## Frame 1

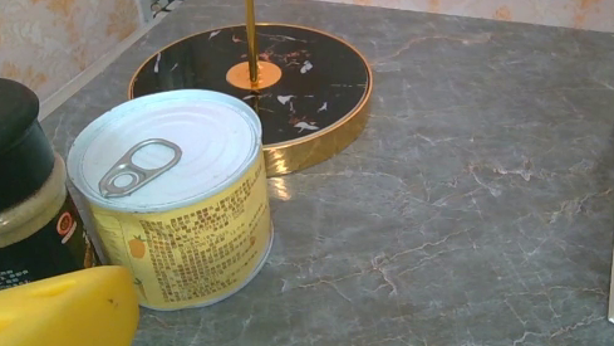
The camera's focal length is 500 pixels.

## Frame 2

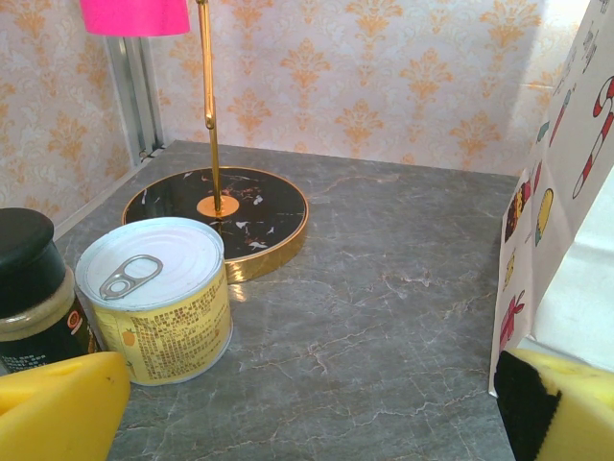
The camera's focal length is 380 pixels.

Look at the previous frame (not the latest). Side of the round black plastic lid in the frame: left.
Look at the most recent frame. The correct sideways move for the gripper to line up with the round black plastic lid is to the left.
